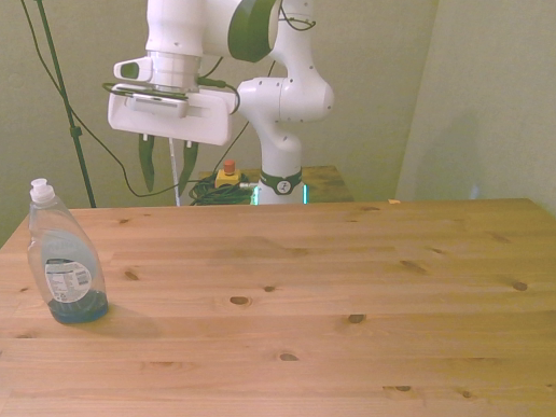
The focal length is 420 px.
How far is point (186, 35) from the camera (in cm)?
59.7
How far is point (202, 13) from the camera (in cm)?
59.7
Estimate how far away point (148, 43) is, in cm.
61.3
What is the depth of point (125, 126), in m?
0.681
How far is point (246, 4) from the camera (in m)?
0.621
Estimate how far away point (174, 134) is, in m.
0.669
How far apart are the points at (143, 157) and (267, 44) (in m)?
0.264
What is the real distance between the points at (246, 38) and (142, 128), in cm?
20.9
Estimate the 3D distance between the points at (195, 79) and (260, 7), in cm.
14.0
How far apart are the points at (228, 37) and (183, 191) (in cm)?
24.8
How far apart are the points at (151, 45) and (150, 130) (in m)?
0.126
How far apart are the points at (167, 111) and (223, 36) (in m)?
0.142
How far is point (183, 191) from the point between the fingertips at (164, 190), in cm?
4.0
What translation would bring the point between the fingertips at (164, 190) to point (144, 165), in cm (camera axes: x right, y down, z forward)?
-3.0, -3.9, -2.2
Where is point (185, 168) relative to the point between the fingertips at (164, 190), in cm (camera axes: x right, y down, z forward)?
4.0, -3.2, -3.5
